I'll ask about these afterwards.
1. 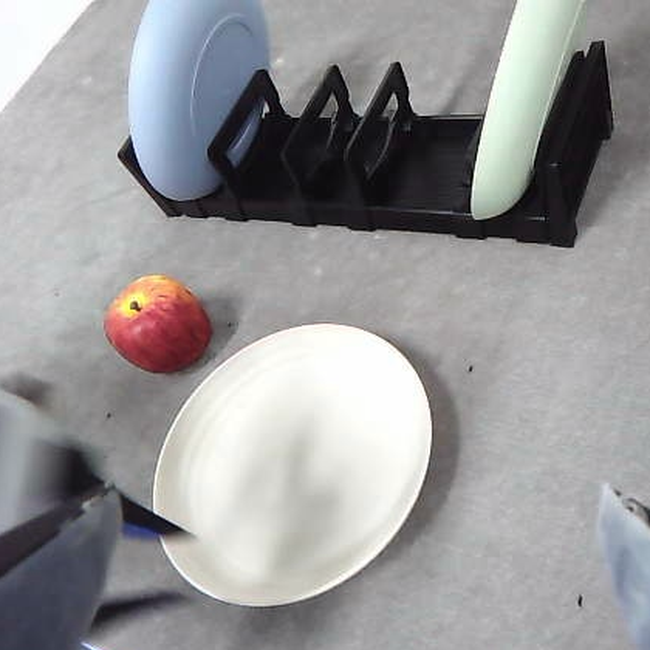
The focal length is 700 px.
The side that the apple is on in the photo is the left.
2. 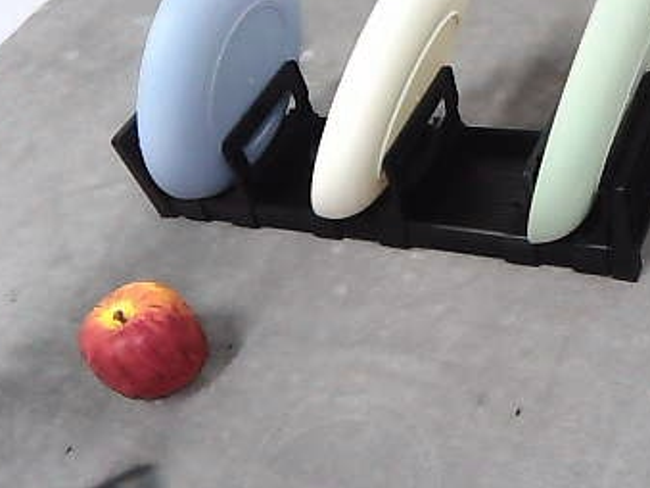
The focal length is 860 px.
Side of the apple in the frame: left.
